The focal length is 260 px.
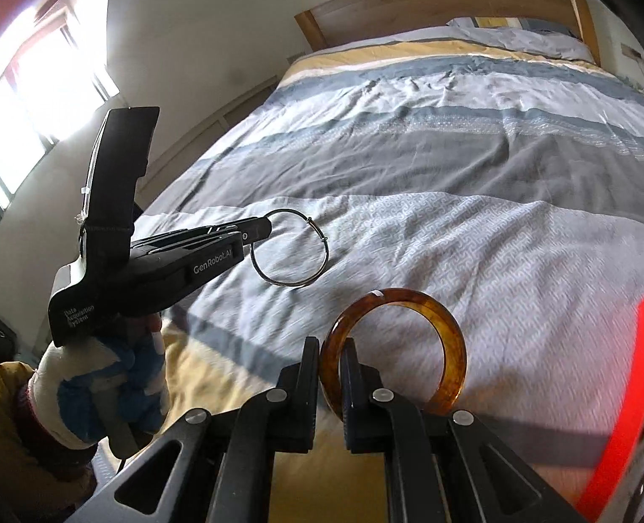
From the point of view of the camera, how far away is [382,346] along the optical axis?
158 millimetres

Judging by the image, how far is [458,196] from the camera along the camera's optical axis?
210 millimetres

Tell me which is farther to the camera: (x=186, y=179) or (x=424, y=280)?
(x=186, y=179)

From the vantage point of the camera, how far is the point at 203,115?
4.361ft

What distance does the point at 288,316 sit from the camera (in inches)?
8.06

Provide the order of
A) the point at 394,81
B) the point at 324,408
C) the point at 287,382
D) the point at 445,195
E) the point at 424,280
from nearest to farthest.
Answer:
the point at 287,382, the point at 324,408, the point at 424,280, the point at 445,195, the point at 394,81

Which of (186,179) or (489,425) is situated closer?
(489,425)

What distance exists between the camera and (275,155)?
462mm

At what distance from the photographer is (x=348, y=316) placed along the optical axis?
11.7 centimetres

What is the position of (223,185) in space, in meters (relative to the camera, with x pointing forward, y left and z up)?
(0.471, 0.193, 0.150)

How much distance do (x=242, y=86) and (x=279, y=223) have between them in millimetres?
1784

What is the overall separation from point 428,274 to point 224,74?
1911 millimetres

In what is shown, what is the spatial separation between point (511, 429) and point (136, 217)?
60.33 inches

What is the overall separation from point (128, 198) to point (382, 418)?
0.430ft

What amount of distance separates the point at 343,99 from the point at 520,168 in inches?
20.07

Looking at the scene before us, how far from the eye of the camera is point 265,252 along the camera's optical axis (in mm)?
270

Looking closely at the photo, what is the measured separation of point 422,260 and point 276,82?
215.7cm

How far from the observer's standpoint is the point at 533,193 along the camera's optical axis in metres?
0.17

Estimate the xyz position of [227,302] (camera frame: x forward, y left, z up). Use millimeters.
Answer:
(250, 96, -41)

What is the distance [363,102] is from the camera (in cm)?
49.7

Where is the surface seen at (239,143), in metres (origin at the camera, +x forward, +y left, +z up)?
(0.669, 0.235, 0.340)

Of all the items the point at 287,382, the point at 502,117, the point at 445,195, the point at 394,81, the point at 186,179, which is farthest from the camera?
the point at 186,179

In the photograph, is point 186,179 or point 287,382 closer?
point 287,382
